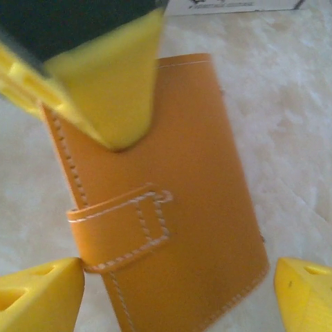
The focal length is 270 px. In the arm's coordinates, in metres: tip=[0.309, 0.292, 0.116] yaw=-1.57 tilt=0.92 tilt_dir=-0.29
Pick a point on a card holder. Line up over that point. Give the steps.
Card holder: at (165, 208)
Where the gripper would land: (174, 272)
Gap right in the picture: about -0.007 m
Gap up in the picture: about 0.021 m
Picture right, in the arm's axes = (cos(yaw), sin(yaw)) = (cos(-1.57), sin(-1.57)) = (0.001, -1.000)
Picture up, in the arm's axes = (-sin(yaw), cos(yaw)) = (1.000, 0.001)
Move = gap right * picture right + gap up * picture up = -0.007 * (0.001, -1.000) + 0.021 * (1.000, 0.001) = (0.021, 0.007) m
New position = tip + move = (0.309, 0.292) + (0.021, 0.007) = (0.330, 0.299) m
Length of the move = sqrt(0.021^2 + 0.007^2) = 0.022 m
Lined up already (within 0.02 m)? 0.022 >= 0.02, so no
